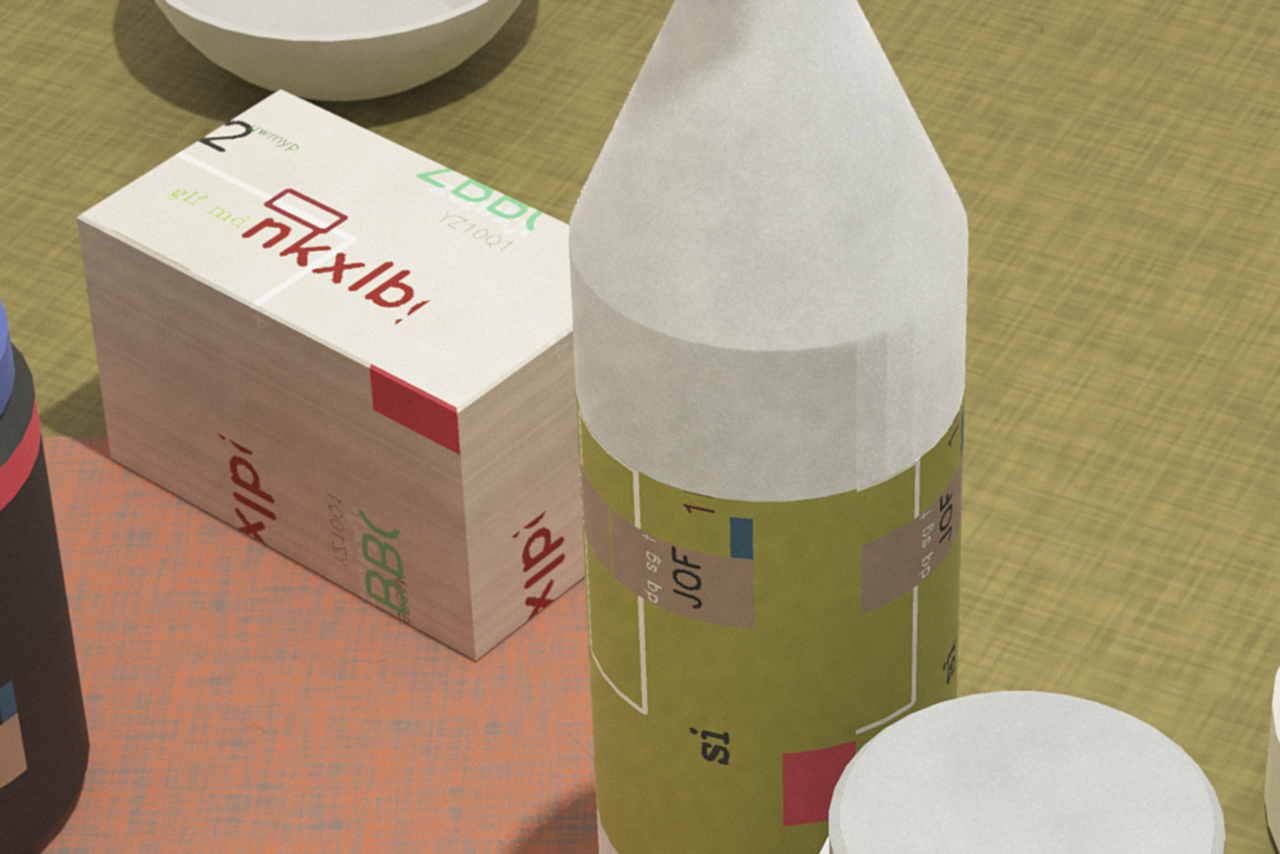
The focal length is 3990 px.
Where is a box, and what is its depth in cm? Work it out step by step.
Location: (348, 364)
Opposite edges: (253, 536), (455, 172)
Apparent size = sqrt((455 - 253)^2 + (536 - 172)^2) = 416 px
True size ≈ 10.2 cm
Depth = focal length * true size / apparent size = 3990 * 10.2 / 416 = 97.8 cm
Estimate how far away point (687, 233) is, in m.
0.73
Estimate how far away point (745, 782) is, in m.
0.80
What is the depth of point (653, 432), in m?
0.75
